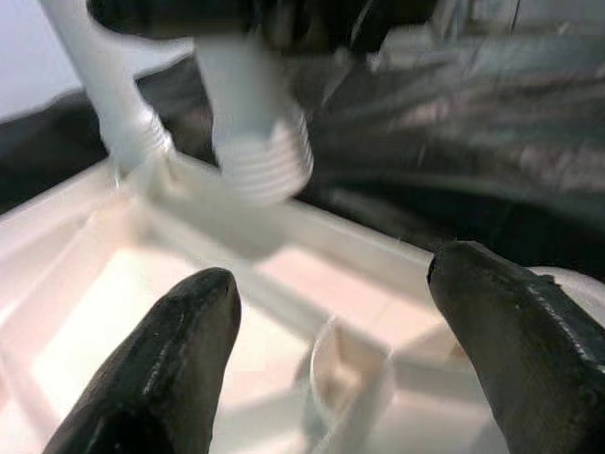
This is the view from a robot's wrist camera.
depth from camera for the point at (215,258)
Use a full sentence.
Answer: The point at (215,258) lies at roughly 10.0 inches from the camera.
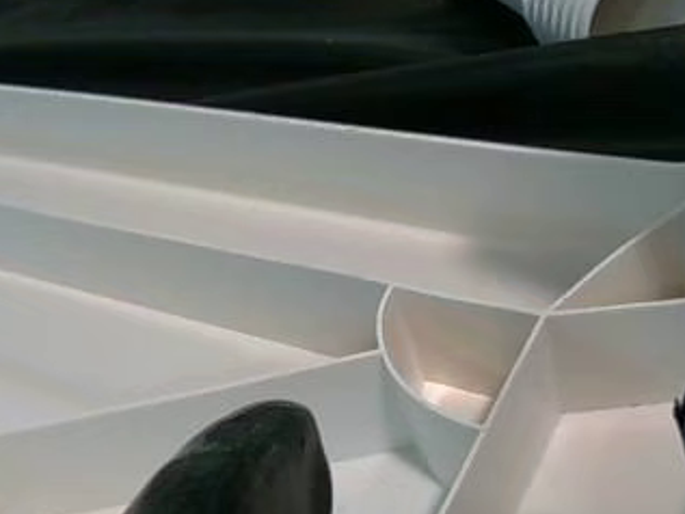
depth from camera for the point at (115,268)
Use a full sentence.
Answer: The point at (115,268) lies at roughly 9.7 inches from the camera.
